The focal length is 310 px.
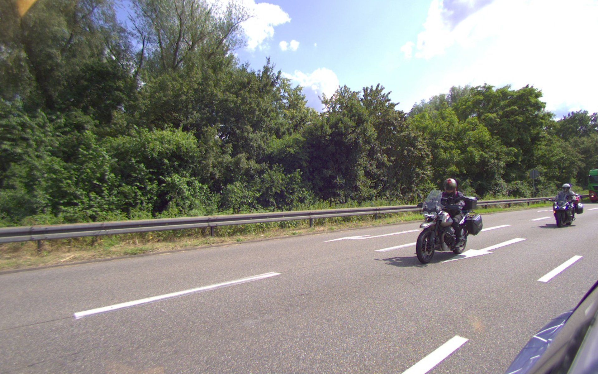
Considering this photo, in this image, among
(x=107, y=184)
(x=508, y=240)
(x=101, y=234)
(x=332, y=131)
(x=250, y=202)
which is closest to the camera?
(x=101, y=234)

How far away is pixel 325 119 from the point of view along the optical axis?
16.1 metres

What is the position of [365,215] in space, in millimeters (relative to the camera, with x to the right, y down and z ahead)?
(3383, 1473, 14938)

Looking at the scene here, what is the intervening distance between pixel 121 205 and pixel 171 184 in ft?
6.30

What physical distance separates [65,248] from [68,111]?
18.1m

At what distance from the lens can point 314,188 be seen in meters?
17.2

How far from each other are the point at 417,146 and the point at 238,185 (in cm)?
1321

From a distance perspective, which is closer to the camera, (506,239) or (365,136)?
(506,239)

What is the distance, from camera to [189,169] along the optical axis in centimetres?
1340

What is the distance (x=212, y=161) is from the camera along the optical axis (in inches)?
564

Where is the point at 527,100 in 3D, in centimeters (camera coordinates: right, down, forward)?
(2847, -975, 3784)

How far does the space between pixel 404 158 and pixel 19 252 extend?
21.3 m

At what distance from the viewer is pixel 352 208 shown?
1304 cm

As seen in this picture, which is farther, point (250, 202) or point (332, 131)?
point (332, 131)

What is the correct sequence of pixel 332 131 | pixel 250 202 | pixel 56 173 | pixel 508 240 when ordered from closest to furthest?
pixel 508 240
pixel 56 173
pixel 250 202
pixel 332 131

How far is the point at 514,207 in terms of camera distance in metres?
23.3

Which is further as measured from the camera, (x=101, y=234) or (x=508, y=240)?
(x=508, y=240)

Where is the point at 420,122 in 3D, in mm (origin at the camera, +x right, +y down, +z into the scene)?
(12109, -5642, 29896)

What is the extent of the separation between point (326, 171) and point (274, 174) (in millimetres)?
3003

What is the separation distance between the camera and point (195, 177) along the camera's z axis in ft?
44.1

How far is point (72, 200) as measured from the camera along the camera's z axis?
10025 mm

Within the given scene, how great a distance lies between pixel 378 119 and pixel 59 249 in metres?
21.2

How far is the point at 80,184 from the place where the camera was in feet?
34.3
